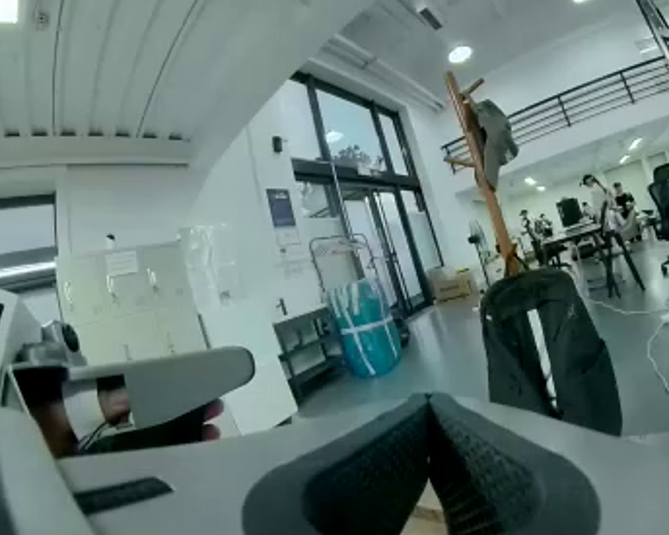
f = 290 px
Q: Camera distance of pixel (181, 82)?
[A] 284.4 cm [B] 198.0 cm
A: [B] 198.0 cm
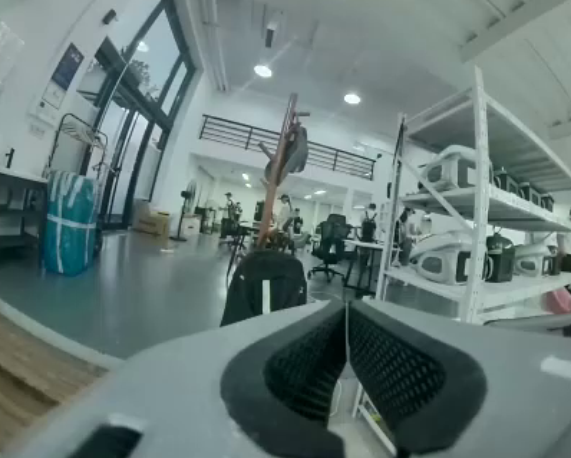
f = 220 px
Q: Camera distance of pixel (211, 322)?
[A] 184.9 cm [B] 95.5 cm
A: [A] 184.9 cm
